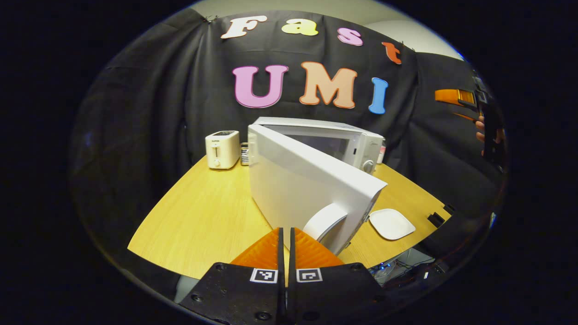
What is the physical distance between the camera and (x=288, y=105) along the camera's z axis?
2.522 feet

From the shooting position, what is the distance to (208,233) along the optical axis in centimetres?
27.4

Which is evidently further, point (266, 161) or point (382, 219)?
point (382, 219)

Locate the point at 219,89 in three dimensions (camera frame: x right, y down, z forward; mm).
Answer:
(-395, -478, 690)

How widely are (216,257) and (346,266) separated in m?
0.276

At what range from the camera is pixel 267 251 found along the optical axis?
0.309 feet

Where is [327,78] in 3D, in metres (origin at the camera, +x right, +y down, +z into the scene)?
(0.222, -0.546, 0.701)

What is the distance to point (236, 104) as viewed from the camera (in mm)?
746

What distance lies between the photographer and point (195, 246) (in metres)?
0.226

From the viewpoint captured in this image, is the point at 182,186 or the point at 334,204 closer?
the point at 334,204

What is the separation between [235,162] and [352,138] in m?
0.523

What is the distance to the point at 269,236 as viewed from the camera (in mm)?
118

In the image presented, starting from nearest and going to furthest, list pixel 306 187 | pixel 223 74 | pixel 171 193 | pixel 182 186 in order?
pixel 306 187, pixel 171 193, pixel 182 186, pixel 223 74

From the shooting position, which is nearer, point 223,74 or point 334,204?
point 334,204

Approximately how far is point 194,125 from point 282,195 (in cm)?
80.7

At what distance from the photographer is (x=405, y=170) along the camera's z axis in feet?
3.289

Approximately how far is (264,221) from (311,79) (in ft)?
2.648

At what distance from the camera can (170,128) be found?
585mm

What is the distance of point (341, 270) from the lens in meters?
0.062

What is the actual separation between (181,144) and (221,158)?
37.1 centimetres

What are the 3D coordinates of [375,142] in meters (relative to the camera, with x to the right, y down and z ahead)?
(0.281, -0.075, 0.421)

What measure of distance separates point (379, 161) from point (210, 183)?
3.155 ft

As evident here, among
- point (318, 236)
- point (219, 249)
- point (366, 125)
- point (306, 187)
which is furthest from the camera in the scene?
point (366, 125)
